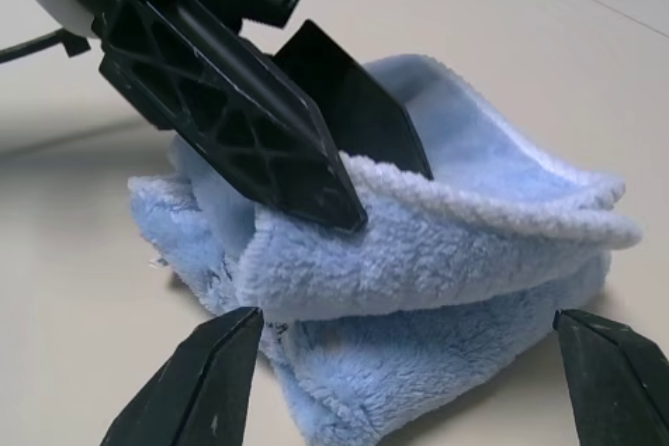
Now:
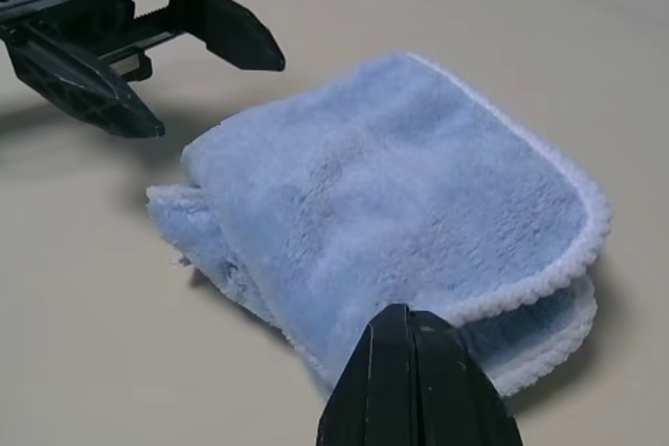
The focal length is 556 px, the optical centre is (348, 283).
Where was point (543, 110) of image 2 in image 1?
[543, 127]
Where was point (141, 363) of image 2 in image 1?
[108, 368]
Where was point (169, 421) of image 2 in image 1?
hidden
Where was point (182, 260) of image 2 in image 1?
[160, 261]
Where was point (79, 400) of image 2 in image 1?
[38, 404]
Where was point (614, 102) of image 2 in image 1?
[615, 125]
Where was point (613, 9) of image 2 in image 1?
[619, 28]
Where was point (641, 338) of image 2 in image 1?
hidden
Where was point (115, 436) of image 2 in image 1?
out of view
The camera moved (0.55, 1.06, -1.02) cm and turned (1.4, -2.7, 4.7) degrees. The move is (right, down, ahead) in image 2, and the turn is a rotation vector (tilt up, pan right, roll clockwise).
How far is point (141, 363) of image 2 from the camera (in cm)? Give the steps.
In image 1: (108, 368)
Lens distortion: small
Corrected for the turn = (108, 368) rotated by (-1.4, 2.7, -4.7) degrees = (146, 398)
Disparity in y = 398 − 363 = 35 px
Pixels from centre = 398 − 283 = 115 px
Depth = (focal length × move down − pixels from centre × move ahead) / disparity = (556 × 1.06 − 115 × (-1.02)) / 35 = (589.36 − (-117.3)) / 35 = 706.66 / 35 = 20.2 cm
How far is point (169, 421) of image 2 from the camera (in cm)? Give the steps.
In image 1: hidden, so can't triangulate
Estimated depth ≈ 18.4 cm
